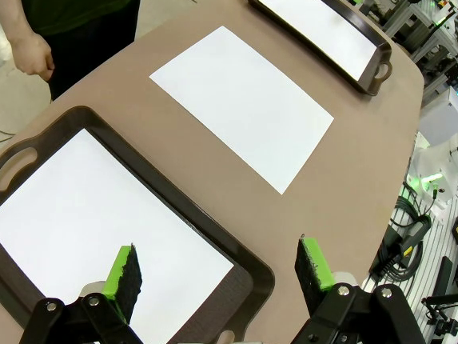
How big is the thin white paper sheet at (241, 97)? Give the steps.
Actual span ~ 29.5 cm
Edges: (187, 49), (308, 156)
Apparent span = sqrt((308 - 187)**2 + (156 - 49)**2) = 162 px
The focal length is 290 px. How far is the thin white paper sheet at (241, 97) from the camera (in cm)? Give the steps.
Depth = focal length * actual span / apparent span = 290 * 29.5 / 162 = 52.8 cm
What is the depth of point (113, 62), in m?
0.471
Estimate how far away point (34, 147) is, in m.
0.372
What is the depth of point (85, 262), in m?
0.345
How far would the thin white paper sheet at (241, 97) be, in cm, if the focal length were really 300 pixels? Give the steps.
Depth = focal length * actual span / apparent span = 300 * 29.5 / 162 = 54.6 cm
